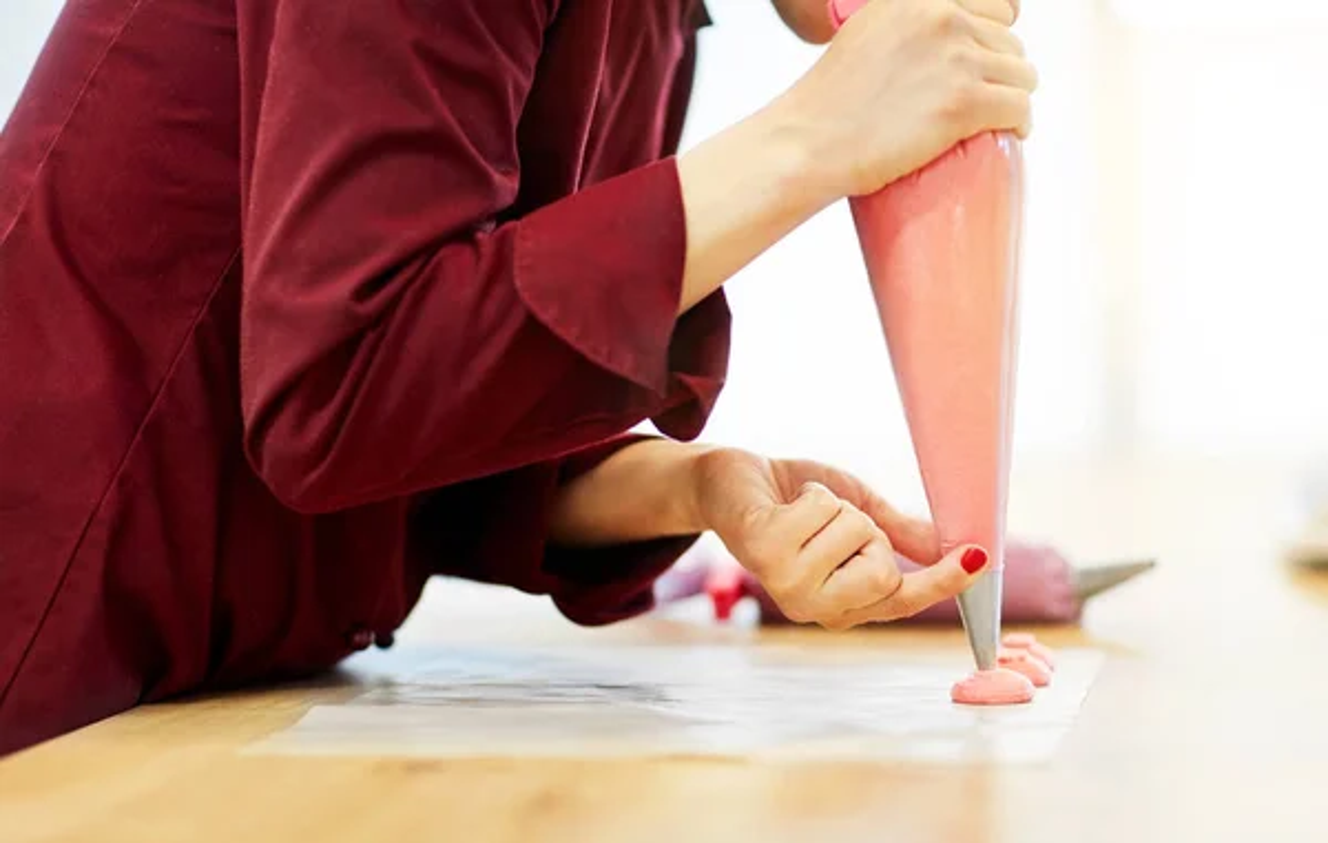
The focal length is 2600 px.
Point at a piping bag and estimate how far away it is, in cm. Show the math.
Location: (1019, 594)
Endpoints: (656, 585), (1156, 563)
Size in pixels = √((1156 − 656)² + (585 − 563)²) = 500 px
Actual size ≈ 30.8 cm
Distance from the camera = focal length × actual size ÷ size in pixels = 2600 × 30.8 ÷ 500 = 160.2 cm
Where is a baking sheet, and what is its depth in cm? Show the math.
Location: (689, 706)
Endpoints: (257, 746), (1081, 700)
Size in pixels = √((1081 − 257)² + (746 − 700)²) = 825 px
Actual size ≈ 38.1 cm
Distance from the camera = focal length × actual size ÷ size in pixels = 2600 × 38.1 ÷ 825 = 120.1 cm
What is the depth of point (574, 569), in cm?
147.5
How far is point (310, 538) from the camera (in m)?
1.301
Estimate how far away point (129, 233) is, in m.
1.244
